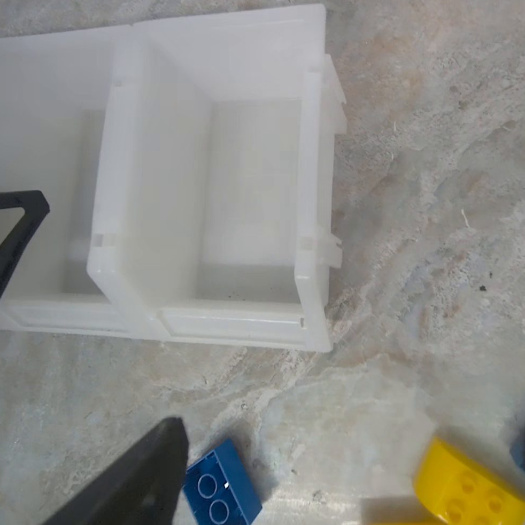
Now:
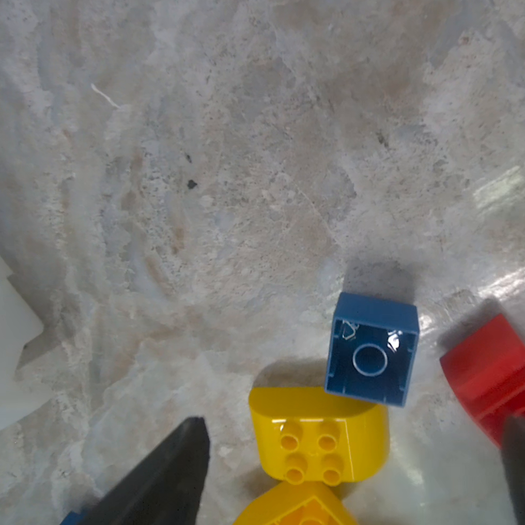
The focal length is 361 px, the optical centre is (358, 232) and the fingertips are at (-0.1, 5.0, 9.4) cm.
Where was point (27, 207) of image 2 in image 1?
[375, 237]
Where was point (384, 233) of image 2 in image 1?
out of view
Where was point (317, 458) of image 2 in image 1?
[472, 515]
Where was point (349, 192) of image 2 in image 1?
out of view
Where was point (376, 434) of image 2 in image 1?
[517, 523]
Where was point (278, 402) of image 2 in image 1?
[461, 457]
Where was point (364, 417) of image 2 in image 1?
[520, 504]
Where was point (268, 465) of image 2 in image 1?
[429, 498]
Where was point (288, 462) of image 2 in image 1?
[452, 504]
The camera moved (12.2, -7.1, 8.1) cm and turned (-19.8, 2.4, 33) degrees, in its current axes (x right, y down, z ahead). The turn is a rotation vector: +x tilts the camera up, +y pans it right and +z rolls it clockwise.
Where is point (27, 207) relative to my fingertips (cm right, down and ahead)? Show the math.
In image 1: (375, 237)
Lens distortion: small
Corrected for the turn = (375, 237) rotated by (19.8, -2.4, -33) degrees = (324, 108)
Disparity in x = 324 - 27 = 297 px
Pixels from centre = 324 - 358 = -34 px
Depth = (focal length * move right - pixels from centre * move ahead) / disparity = (361 * 12.2 - (-34) * 8.1) / 297 = (4404.2 - (-275.4)) / 297 = 4679.6 / 297 = 15.8 cm
Right of the camera = (x - centre x) * depth / focal length = (27 - 358) * 15.8 / 361 = -14.5 cm
Down from the camera = (y - centre y) * depth / focal length = (207 - 232) * 15.8 / 361 = -1.1 cm
Offset = (right, down, depth) - fingertips = (-14.5, -1.1, 15.8) - (-0.1, 5.0, 9.4) = (-14.4, -6.1, 6.4) cm
Is that point where the fingertips would close? no
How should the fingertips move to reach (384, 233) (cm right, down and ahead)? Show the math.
In image 1: out of view, so can't triangulate
Depth ≈ 14.4 cm
Right of the camera = (x - centre x) * depth / focal length = (384 - 358) * 14.4 / 361 = 1.0 cm
Down from the camera = (y - centre y) * depth / focal length = (233 - 232) * 14.4 / 361 = 0.0 cm
Offset = (right, down, depth) - fingertips = (1.0, 0.0, 14.4) - (-0.1, 5.0, 9.4) = (1.1, -5.0, 5.0) cm
Is that point where the fingertips would close? no
